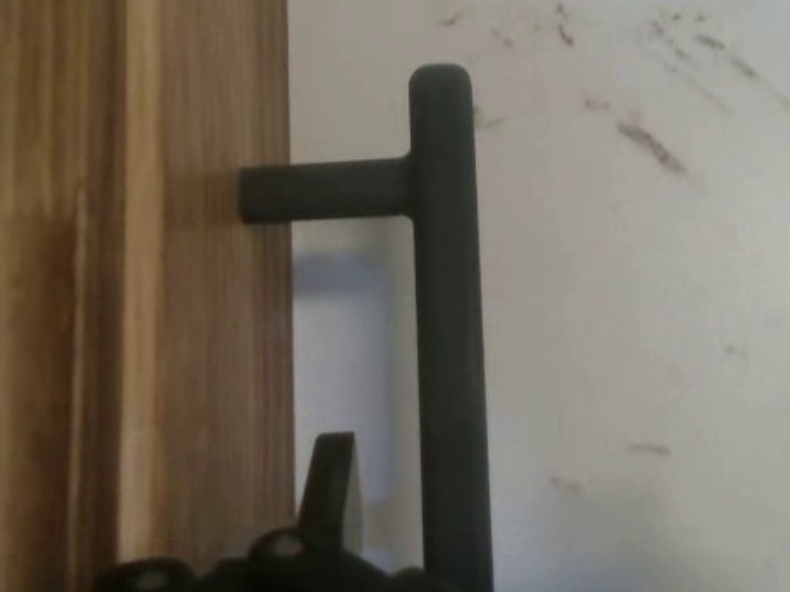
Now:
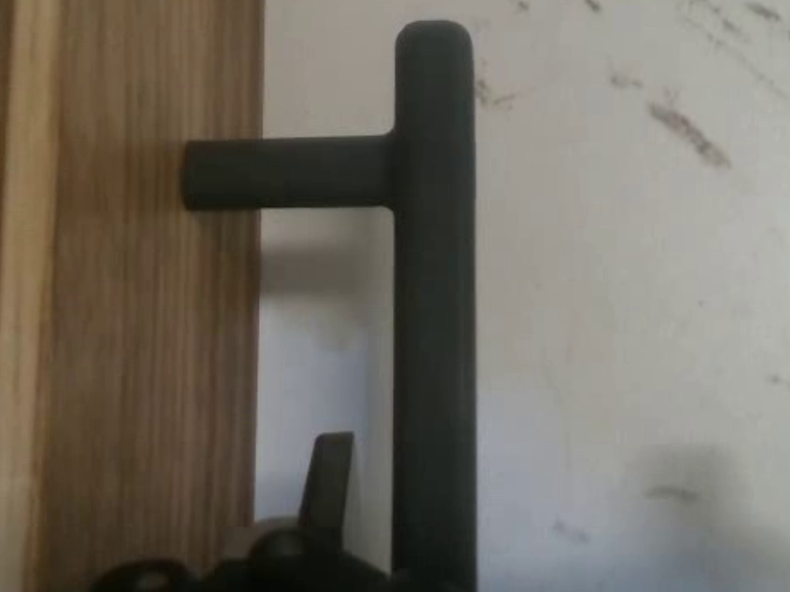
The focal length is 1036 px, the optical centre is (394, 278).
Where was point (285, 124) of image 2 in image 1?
[310, 148]
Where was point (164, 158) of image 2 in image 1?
[227, 181]
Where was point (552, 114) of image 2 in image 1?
[536, 133]
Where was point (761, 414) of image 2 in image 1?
[719, 379]
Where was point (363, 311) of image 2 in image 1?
[381, 304]
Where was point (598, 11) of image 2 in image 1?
[572, 45]
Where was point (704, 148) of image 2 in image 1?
[665, 158]
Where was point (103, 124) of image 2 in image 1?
[190, 158]
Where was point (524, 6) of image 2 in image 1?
[509, 42]
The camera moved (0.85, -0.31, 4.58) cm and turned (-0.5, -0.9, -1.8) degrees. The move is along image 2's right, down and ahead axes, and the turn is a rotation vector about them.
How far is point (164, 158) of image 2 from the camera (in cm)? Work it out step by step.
Same point in image 1: (227, 181)
Lens distortion: small
Corrected for the turn = (227, 181) rotated by (0.5, 0.9, 1.8) degrees = (247, 167)
Shift in x = 247 - 164 = 83 px
Pixels from centre = 247 - 394 = -147 px
Depth = (focal length * move right - pixels from centre * move ahead) / shift = (1036 * 0.85 - (-147) * 4.58) / 83 = (880.6 - (-673.26)) / 83 = 1553.86 / 83 = 18.7 cm
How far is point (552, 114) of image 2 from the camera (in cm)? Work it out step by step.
Same point in image 1: (536, 133)
Lens distortion: small
Corrected for the turn = (536, 133) rotated by (0.5, 0.9, 1.8) degrees = (557, 128)
Shift in y = 128 - 114 = 14 px
Pixels from centre = 128 - 278 = -150 px
Depth = (focal length * move down - pixels from centre * move ahead) / shift = (1036 * (-0.31) - (-150) * 4.58) / 14 = (-321.16 - (-687)) / 14 = 365.84 / 14 = 26.1 cm
